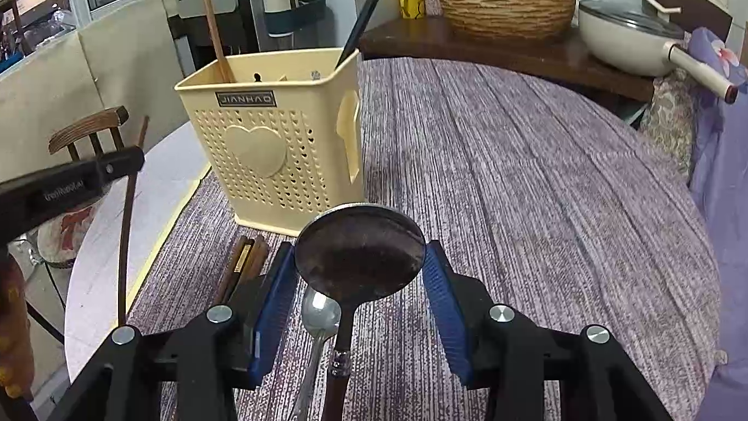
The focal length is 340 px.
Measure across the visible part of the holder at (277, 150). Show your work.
Actual span: about 16.5 cm
Edges: (265, 52), (275, 232)
Span in the image = sqrt((275 - 265)^2 + (232 - 52)^2) = 180 px
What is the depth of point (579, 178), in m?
0.317
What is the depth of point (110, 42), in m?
0.731
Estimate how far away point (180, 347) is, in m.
0.062
